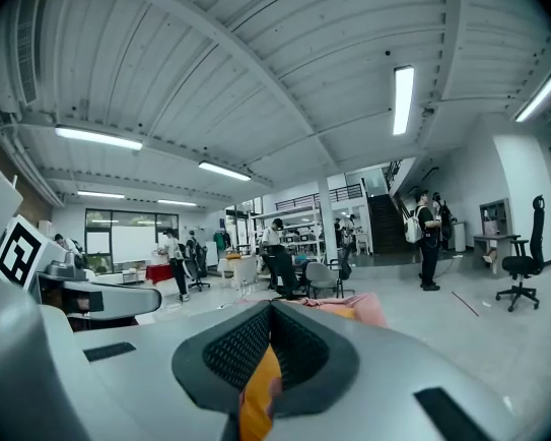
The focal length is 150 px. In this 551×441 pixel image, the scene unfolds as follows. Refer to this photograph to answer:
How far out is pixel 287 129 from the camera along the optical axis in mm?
2260

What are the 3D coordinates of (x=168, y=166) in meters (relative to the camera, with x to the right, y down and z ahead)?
(-2.202, -1.136, 2.690)

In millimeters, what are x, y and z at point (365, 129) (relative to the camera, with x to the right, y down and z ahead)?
(1591, -1601, 2249)

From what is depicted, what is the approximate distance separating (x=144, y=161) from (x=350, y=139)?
3.984 metres

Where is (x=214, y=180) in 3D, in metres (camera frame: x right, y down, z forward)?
(-1.572, -1.043, 3.730)

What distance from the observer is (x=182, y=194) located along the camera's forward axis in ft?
12.723

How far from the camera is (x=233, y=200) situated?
5.064m

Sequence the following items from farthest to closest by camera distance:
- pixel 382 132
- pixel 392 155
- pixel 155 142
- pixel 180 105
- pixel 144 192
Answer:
1. pixel 144 192
2. pixel 392 155
3. pixel 382 132
4. pixel 155 142
5. pixel 180 105

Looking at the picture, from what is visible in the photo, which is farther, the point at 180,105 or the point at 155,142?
the point at 155,142

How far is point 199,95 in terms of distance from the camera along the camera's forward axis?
1.387 meters

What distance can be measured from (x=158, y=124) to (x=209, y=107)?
795 mm

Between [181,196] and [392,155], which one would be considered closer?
[392,155]

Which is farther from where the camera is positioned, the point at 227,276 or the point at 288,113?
the point at 227,276

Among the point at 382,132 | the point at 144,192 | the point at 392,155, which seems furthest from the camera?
the point at 144,192

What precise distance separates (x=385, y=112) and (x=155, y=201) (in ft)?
21.361

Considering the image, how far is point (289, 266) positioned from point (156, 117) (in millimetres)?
2771

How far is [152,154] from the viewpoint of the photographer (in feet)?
7.268

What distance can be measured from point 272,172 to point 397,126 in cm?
280.1

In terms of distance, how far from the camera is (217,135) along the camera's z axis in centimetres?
217.8

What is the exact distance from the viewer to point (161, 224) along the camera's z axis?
4782 millimetres

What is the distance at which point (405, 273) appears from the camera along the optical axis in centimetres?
261.8

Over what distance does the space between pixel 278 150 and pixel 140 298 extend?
3.025 metres

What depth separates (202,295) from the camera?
3.056m
